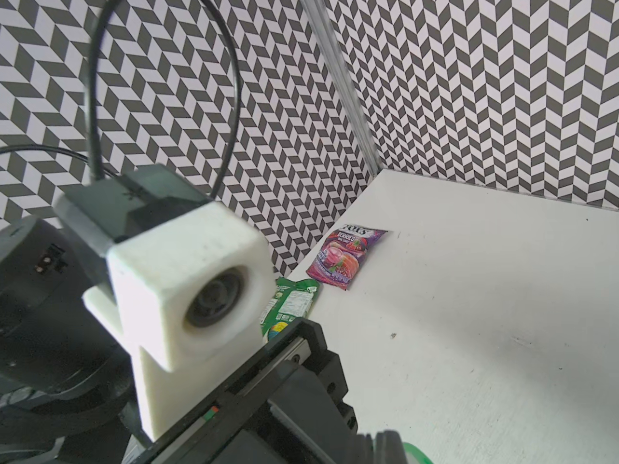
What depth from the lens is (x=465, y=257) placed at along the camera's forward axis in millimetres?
553

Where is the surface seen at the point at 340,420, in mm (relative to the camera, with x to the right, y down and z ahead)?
(12, 65, 113)

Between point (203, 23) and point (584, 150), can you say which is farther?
point (203, 23)

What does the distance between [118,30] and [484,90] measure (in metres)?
0.566

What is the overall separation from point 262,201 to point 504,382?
55.8 cm

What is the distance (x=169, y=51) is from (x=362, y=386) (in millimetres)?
586

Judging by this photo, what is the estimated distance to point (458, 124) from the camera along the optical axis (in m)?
0.607

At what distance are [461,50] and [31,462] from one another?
64.9cm

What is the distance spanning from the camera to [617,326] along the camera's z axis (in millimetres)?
368

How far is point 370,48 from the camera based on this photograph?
0.656 metres

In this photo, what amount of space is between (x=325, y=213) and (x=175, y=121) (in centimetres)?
39.1

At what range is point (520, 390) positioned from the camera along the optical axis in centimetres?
37.3

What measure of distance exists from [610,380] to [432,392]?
0.713ft

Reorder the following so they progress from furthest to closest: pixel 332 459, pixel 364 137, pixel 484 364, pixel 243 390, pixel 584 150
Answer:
pixel 364 137 → pixel 584 150 → pixel 484 364 → pixel 243 390 → pixel 332 459

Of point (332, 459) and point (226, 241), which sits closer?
point (226, 241)

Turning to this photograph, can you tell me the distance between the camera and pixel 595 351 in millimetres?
362

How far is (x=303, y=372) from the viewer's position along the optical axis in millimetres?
127

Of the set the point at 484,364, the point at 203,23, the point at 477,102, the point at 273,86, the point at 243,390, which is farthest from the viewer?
the point at 273,86

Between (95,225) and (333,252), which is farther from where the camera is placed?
(333,252)

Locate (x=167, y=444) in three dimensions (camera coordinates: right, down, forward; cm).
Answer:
(-4.8, 6.9, 11.4)

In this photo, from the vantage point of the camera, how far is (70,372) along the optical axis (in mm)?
165

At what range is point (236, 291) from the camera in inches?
3.66

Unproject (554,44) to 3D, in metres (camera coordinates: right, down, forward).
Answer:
(0.329, -0.236, 0.411)
